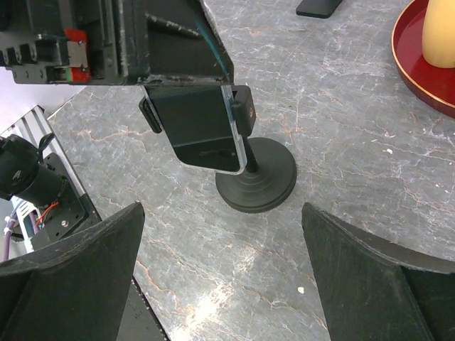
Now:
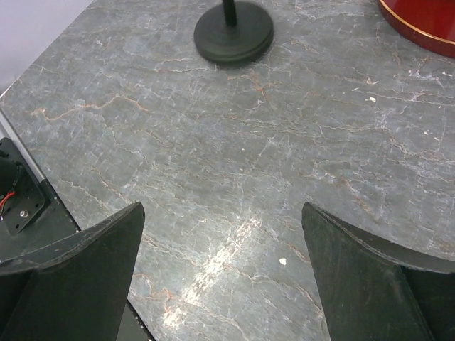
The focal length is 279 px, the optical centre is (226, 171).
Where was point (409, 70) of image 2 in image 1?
[424, 128]
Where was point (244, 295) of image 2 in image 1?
[263, 318]
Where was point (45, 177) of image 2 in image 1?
[85, 192]
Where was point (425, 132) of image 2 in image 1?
[436, 185]
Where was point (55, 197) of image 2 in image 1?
[93, 211]
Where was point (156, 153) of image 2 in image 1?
[190, 180]
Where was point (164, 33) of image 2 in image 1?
hidden
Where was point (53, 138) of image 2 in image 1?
[96, 157]
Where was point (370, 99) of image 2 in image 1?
[387, 150]
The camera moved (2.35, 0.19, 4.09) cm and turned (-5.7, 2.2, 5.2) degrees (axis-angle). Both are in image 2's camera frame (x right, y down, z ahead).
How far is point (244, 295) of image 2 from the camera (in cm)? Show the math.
Same point in image 1: (263, 318)
Lens distortion: small
Corrected for the turn = (263, 318) rotated by (5.7, -2.2, -5.2) degrees = (262, 280)
Disparity in x = 262 - 244 = 18 px
Pixels from centre = 262 - 226 = 36 px
Depth = (focal length * move right - pixels from centre * move ahead) / disparity = (279 * 2.35 - 36 * 4.09) / 18 = (655.65 - 147.24) / 18 = 508.41 / 18 = 28.2 cm
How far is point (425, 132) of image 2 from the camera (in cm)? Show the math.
Same point in image 1: (436, 185)
Lens distortion: small
Corrected for the turn = (436, 185) rotated by (5.7, -2.2, -5.2) degrees = (419, 139)
Disparity in y = 139 - 132 = 7 px, too small to triangulate
Depth by eye ~ 27.8 cm
